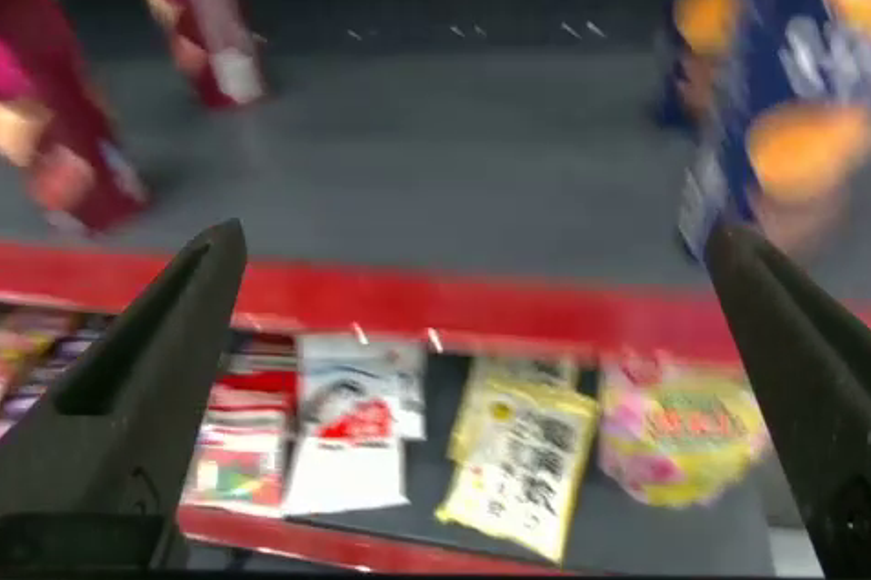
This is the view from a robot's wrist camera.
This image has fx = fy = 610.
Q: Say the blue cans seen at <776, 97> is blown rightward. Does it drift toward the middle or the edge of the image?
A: the edge
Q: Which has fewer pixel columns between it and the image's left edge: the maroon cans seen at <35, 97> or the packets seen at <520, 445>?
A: the maroon cans
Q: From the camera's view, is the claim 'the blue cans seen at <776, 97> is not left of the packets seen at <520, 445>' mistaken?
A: no
